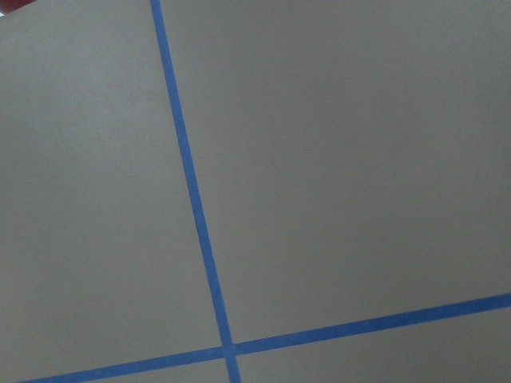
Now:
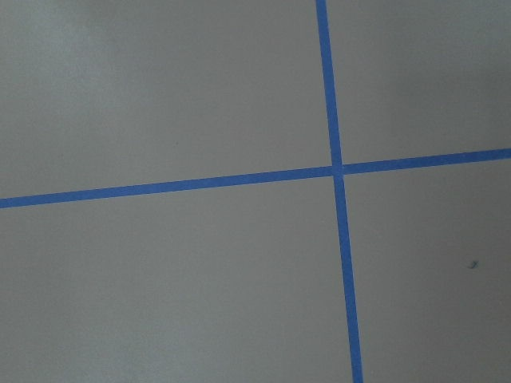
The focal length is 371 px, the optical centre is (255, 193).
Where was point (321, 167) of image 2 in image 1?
[211, 349]
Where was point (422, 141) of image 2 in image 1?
[317, 310]
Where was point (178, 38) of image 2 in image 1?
[61, 224]
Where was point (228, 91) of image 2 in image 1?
[111, 272]
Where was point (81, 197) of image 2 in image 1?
out of view
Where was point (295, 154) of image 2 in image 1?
[183, 335]
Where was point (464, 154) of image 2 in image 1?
[367, 322]
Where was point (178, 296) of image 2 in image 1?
out of view
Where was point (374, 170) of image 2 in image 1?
[268, 348]
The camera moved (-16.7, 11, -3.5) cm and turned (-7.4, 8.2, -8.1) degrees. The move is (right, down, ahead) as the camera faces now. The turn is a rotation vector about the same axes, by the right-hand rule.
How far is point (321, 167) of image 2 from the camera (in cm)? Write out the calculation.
Same point in image 1: (211, 349)
Lens distortion: small
With the camera's turn undone = (211, 349) rotated by (7.4, -8.2, 8.1) degrees = (141, 288)
Shift in x = 141 − 321 = -180 px
Pixels from centre = 141 − 255 = -114 px
Depth = (focal length × move right − pixels from centre × move ahead) ÷ shift = (371 × (-16.7) − (-114) × (-3.5)) ÷ (-180) = (-6195.7 − 399) ÷ (-180) = -6594.7 ÷ (-180) = 36.6 cm
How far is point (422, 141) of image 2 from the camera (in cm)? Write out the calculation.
Same point in image 1: (317, 310)
Lens distortion: small
With the camera's turn undone = (317, 310) rotated by (7.4, -8.2, 8.1) degrees = (249, 262)
Shift in x = 249 − 422 = -173 px
Pixels from centre = 249 − 255 = -6 px
Depth = (focal length × move right − pixels from centre × move ahead) ÷ shift = (371 × (-16.7) − (-6) × (-3.5)) ÷ (-173) = (-6195.7 − 21) ÷ (-173) = -6216.7 ÷ (-173) = 35.9 cm
